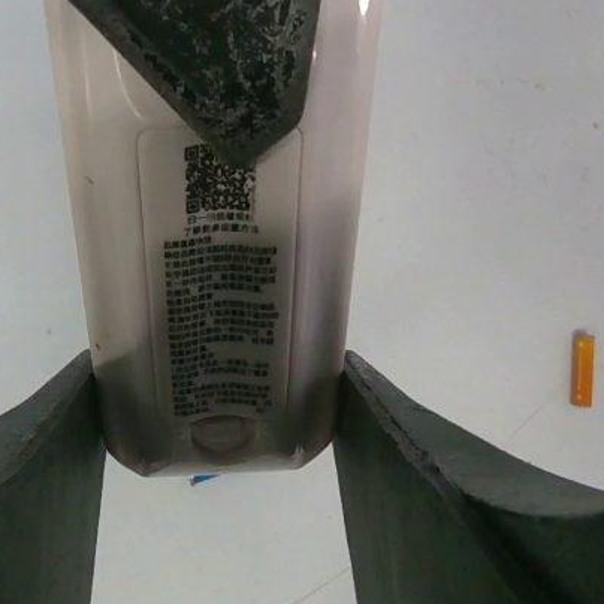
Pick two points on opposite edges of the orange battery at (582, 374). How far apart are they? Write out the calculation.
Actual size ~ 4.5 cm
Edge pixels: (581, 405), (584, 331)
Size in pixels = sqrt((584 - 581)**2 + (405 - 331)**2) = 74 px
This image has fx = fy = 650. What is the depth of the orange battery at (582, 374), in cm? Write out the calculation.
Depth = focal length * actual size / size in pixels = 650 * 4.5 / 74 = 39.5 cm
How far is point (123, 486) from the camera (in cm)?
32.0
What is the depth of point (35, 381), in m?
0.317
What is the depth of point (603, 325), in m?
0.395
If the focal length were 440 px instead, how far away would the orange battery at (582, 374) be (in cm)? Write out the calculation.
Depth = focal length * actual size / size in pixels = 440 * 4.5 / 74 = 26.8 cm
